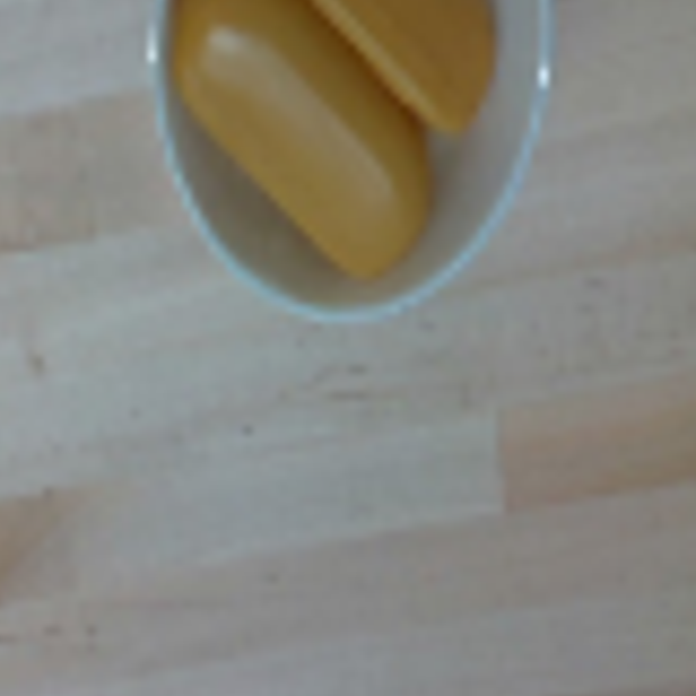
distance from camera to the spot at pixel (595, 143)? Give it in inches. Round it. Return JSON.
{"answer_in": 13}

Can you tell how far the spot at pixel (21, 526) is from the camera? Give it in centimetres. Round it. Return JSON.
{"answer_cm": 36}

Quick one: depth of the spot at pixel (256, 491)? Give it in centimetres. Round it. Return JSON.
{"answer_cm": 36}

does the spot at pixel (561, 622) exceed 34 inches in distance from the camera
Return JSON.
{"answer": false}

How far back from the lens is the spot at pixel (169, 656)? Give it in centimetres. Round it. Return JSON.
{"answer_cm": 38}

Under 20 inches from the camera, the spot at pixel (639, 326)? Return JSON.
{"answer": true}

